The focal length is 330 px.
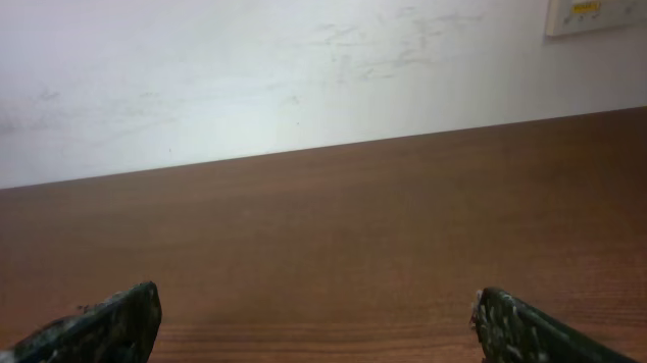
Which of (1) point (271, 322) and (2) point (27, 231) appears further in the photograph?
(2) point (27, 231)

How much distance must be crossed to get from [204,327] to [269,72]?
417 millimetres

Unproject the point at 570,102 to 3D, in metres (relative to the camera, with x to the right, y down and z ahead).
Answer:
(0.428, -0.137, 0.569)

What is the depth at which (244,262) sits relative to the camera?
1.245 ft

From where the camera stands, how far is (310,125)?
61.4 cm

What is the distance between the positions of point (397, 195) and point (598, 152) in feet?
0.969

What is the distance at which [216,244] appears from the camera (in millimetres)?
419

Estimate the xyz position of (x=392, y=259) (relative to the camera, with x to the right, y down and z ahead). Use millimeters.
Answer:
(72, 82, 347)

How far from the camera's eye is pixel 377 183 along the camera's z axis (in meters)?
0.488

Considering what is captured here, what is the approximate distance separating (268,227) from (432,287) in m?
0.216

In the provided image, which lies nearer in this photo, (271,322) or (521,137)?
(271,322)

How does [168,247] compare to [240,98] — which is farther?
[240,98]

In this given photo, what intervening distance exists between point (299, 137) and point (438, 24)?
29.9 cm

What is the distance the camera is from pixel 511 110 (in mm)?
581

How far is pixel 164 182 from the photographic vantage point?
2.002ft

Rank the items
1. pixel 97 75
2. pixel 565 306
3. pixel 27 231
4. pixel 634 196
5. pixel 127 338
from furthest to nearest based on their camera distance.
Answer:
pixel 97 75, pixel 27 231, pixel 634 196, pixel 565 306, pixel 127 338

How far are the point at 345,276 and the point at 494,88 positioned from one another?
0.437 m

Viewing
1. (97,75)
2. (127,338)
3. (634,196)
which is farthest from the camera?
(97,75)

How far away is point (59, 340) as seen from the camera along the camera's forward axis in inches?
2.38

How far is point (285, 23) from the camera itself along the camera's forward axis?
0.532 m

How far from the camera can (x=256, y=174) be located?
57.3 centimetres

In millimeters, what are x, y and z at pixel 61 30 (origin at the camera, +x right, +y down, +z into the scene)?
(-443, -256, 551)

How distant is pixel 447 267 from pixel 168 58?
545 mm
